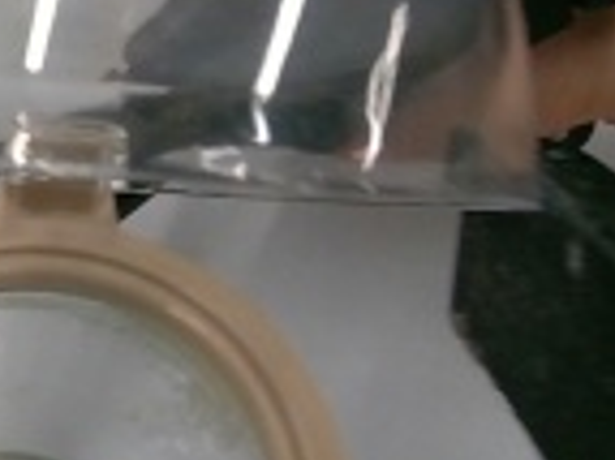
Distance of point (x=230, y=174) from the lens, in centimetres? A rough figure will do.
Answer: Estimated at 8cm.
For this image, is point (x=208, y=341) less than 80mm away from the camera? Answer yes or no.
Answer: No.
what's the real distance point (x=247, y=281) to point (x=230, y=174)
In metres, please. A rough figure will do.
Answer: Roughly 0.17m.
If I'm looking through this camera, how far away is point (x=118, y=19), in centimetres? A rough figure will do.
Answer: About 6cm from the camera.
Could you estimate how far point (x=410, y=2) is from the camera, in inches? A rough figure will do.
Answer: Roughly 3in.
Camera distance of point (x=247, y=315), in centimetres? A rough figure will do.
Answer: Somewhere near 13cm.
